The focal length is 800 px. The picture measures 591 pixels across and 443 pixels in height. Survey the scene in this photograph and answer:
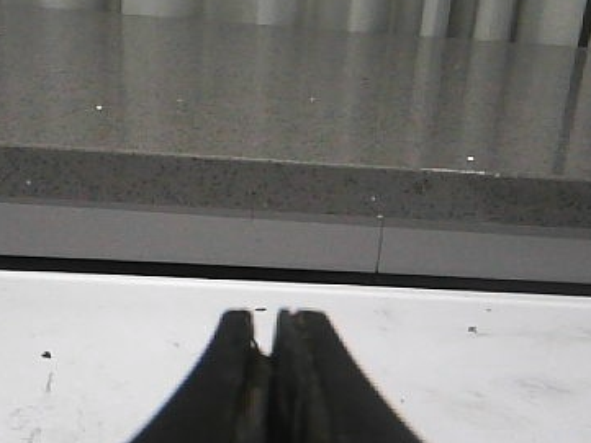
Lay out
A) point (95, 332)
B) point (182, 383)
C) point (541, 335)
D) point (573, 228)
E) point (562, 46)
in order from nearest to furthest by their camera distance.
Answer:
point (182, 383) < point (95, 332) < point (541, 335) < point (573, 228) < point (562, 46)

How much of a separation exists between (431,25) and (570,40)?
8.41 inches

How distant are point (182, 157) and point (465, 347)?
232 mm

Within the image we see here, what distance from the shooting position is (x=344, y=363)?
105mm

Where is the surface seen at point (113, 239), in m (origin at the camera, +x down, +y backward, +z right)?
(0.013, -0.592, -0.134)

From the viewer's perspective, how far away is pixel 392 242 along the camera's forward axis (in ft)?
1.989

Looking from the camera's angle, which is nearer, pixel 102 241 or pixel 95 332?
pixel 95 332

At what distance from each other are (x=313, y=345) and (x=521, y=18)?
1.159 meters

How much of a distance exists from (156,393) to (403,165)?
23.9cm

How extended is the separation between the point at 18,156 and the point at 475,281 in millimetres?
353

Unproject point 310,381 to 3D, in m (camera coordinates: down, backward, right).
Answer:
(0.020, -0.099, 0.002)

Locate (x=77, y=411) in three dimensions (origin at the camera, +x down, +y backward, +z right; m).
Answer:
(0.103, -0.440, -0.118)

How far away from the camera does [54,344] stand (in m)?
0.501

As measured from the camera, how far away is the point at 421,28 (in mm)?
1167

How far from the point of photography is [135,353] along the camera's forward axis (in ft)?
1.629

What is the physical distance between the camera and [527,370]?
0.519m

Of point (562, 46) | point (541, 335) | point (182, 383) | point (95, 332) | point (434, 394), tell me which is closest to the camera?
point (182, 383)

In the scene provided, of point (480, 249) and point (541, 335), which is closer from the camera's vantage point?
point (541, 335)

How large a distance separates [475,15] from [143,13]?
478mm

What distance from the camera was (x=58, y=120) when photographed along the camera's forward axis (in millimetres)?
618

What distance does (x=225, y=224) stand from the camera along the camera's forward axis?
59.2 centimetres

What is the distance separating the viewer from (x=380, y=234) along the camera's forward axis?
60.3cm

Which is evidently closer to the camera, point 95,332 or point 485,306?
point 95,332
